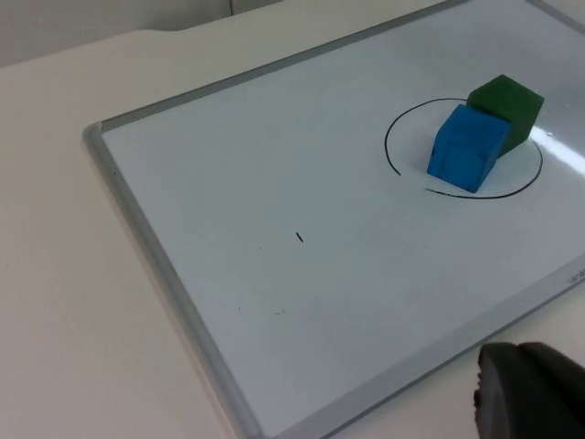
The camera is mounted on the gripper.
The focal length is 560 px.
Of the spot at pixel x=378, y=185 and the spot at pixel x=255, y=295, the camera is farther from the spot at pixel x=378, y=185.
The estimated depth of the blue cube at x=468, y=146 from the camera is 48.4 centimeters.
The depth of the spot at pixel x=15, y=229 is 50.0 centimeters.
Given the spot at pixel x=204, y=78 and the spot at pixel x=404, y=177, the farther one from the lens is the spot at pixel x=204, y=78.
